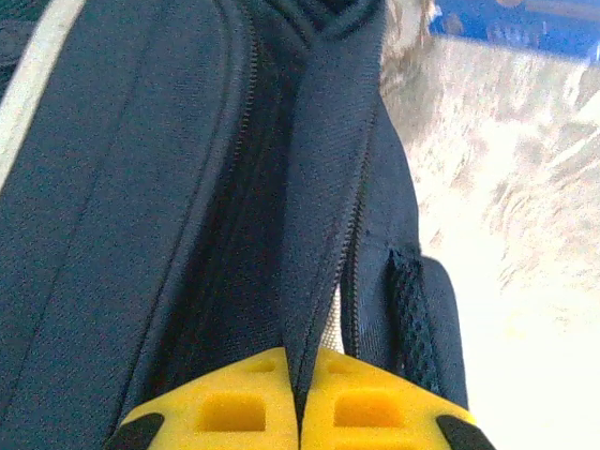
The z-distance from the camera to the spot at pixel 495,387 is 8.3 inches.
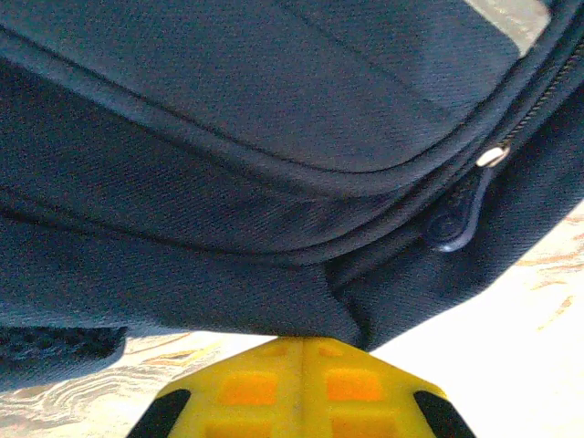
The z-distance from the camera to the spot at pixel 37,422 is 5.4 inches.
